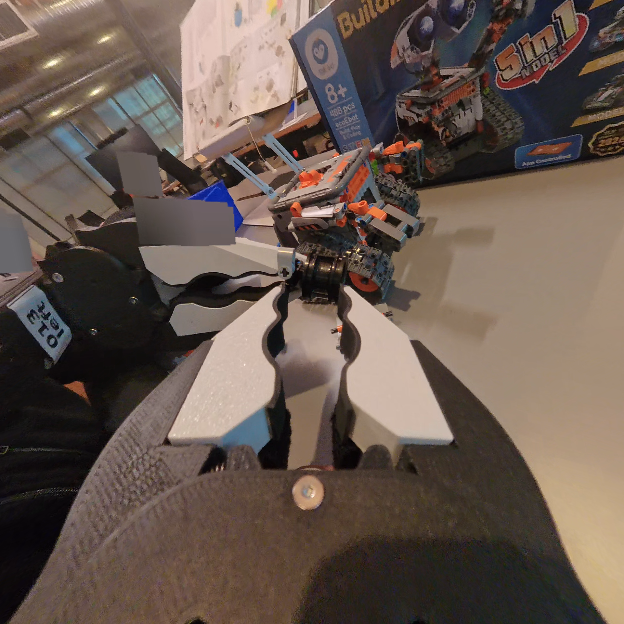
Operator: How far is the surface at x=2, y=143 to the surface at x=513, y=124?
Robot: 730.9 centimetres
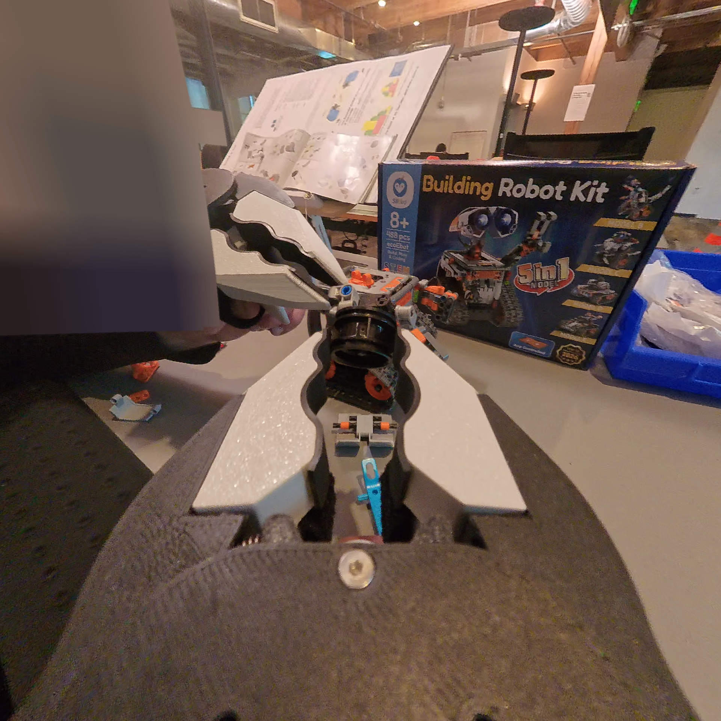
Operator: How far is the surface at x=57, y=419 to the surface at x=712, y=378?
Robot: 67.0 centimetres
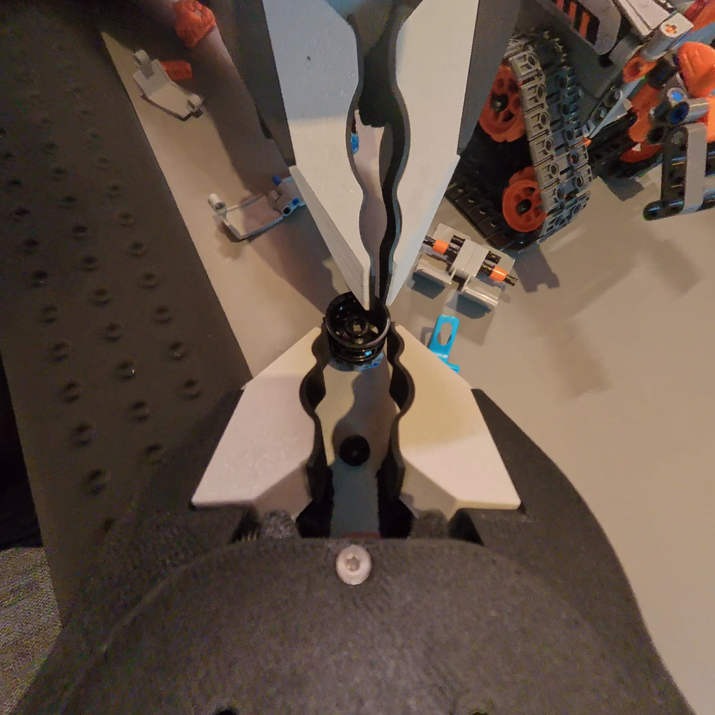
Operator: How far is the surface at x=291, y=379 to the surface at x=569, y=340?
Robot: 17.9 centimetres
